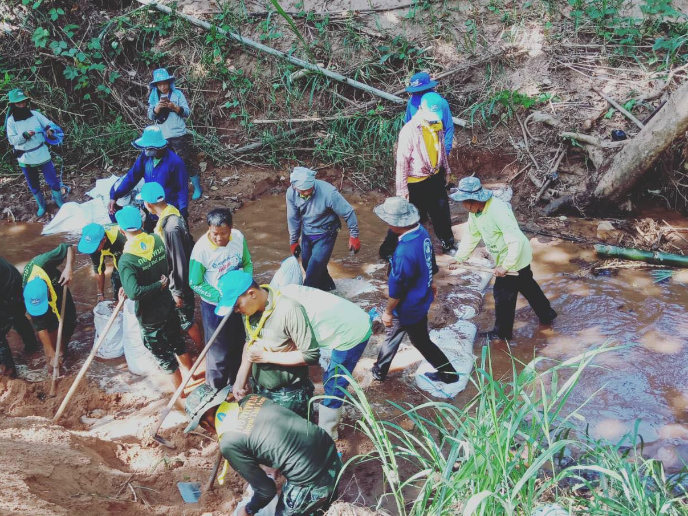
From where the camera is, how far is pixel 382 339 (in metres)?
5.56

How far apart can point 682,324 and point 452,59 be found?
512 cm

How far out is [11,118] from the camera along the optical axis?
744 centimetres

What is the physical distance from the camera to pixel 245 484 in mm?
3963

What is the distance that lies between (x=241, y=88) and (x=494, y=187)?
4040 millimetres

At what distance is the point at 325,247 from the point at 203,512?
104 inches

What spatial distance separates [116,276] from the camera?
19.2 feet

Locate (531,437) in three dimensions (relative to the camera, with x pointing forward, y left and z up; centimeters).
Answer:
(301, -85, -82)

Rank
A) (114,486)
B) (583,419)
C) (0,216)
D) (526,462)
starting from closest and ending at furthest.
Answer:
(526,462)
(114,486)
(583,419)
(0,216)

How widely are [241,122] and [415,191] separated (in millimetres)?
3890

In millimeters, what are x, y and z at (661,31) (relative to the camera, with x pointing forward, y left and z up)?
(8815, -4143, 2987)

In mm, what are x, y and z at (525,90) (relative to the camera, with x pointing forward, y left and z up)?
(8766, -2400, 2244)

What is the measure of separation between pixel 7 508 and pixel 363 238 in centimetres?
499

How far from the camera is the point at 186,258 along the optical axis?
4985mm

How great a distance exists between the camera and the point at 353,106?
899 centimetres

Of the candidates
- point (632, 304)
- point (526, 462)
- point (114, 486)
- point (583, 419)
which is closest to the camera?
point (526, 462)

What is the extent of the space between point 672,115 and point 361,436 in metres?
4.90

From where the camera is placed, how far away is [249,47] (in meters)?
9.59

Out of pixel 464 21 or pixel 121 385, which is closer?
pixel 121 385

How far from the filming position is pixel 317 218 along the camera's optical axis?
5.53 metres

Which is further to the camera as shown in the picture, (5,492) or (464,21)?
(464,21)

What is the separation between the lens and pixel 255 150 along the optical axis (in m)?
9.19
